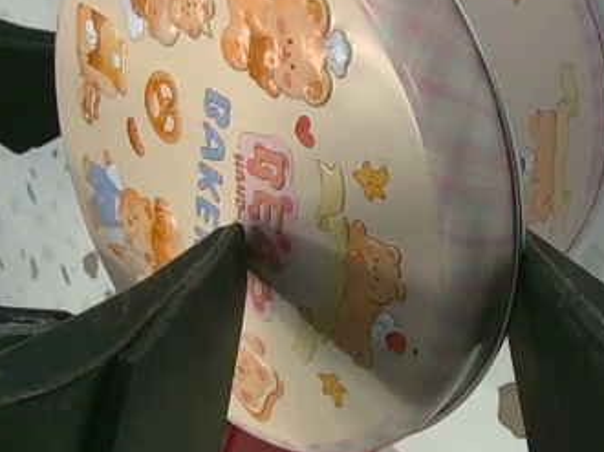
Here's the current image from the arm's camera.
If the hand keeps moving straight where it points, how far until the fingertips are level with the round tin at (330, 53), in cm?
0.8 cm
